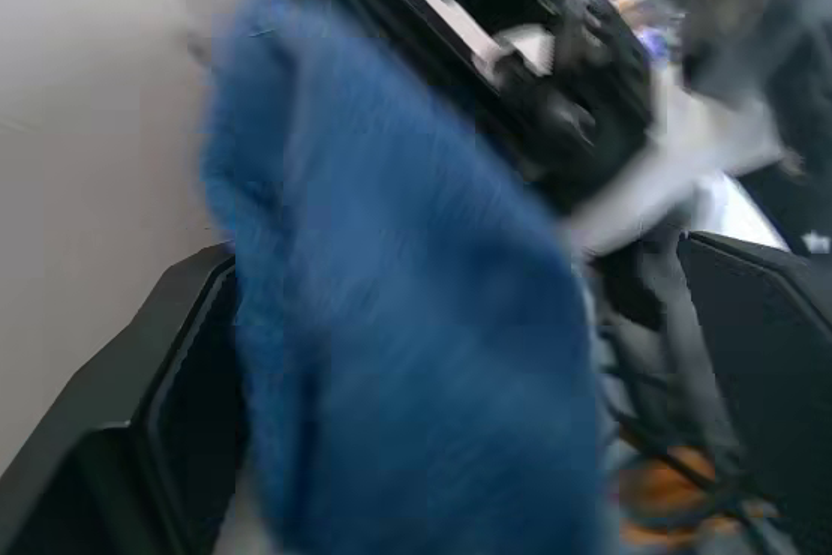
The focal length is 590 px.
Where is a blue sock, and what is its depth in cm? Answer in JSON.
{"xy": [398, 342], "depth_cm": 7.2}
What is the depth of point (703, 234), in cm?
10.0
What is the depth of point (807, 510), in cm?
6.8
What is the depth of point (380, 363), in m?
0.07
